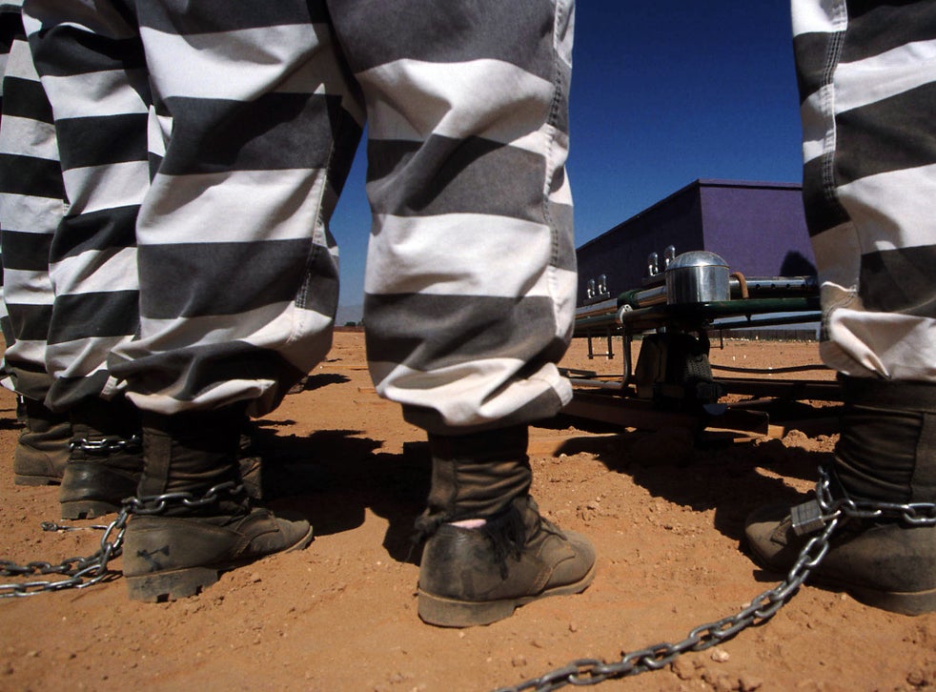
### What's your best estimate of how long the boot sole at (191, 578) is, in cm?
Approx. 28.4 centimeters

### From where this photo was taken, how far away is the dirty leather boot at (497, 544), in cm?
Approx. 104.8 centimeters

### Estimate the real-world distance between the dirty leather boot at (497, 544) and the boot sole at (191, 578). Measure in cm.
Approx. 47.8 centimeters

